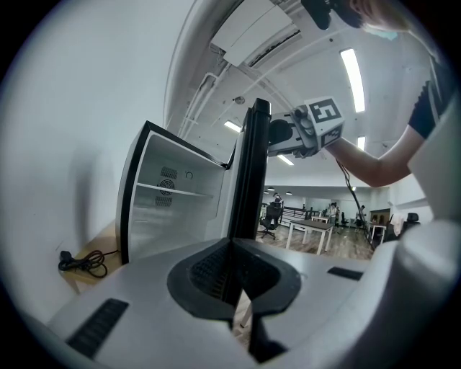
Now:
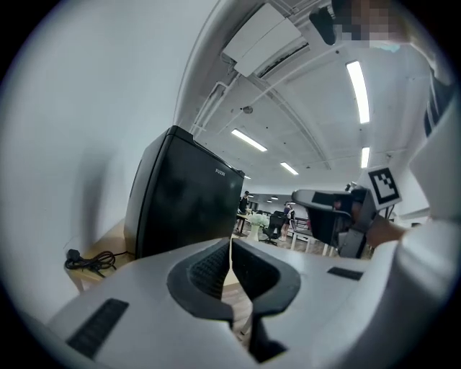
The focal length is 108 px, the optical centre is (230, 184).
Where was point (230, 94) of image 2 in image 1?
[220, 84]
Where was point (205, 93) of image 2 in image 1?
[195, 85]
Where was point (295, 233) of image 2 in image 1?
[292, 223]
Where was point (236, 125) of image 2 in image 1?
[229, 116]
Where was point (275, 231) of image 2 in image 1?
[272, 222]
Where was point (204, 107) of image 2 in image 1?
[195, 99]
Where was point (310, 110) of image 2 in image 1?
[303, 99]
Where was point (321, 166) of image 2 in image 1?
[316, 156]
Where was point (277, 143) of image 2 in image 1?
hidden
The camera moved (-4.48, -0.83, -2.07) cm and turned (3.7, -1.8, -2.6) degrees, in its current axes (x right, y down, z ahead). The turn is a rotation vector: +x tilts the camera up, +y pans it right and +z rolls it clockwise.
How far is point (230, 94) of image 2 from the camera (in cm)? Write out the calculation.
In image 1: (220, 84)
Lens distortion: too large to triangulate
Depth ≈ 230.3 cm
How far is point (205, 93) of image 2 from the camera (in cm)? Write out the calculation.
In image 1: (195, 85)
Lens distortion: too large to triangulate
Depth ≈ 229.5 cm
